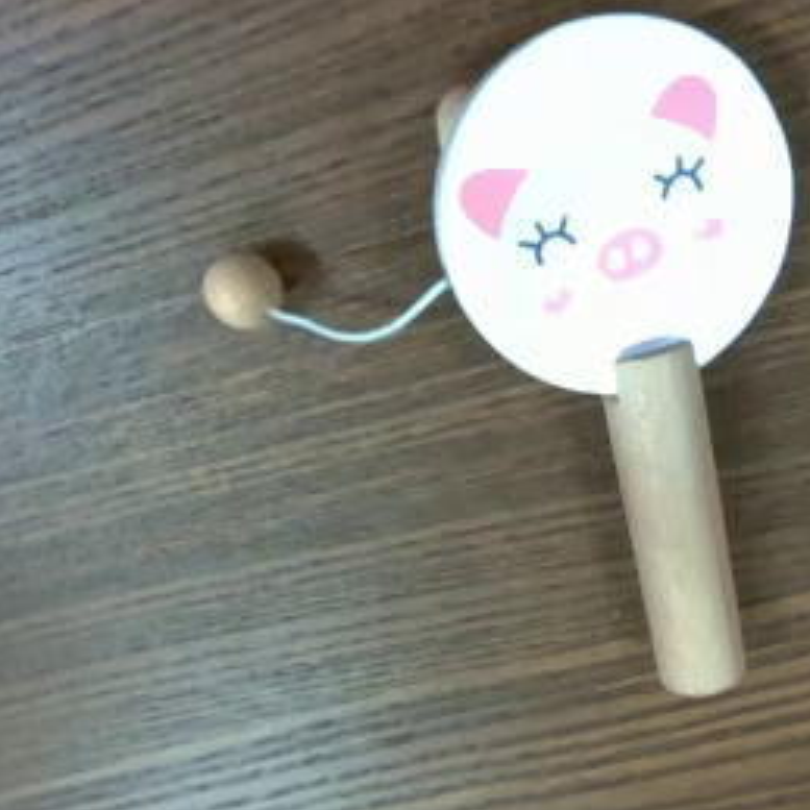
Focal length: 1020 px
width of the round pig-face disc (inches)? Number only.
1.9
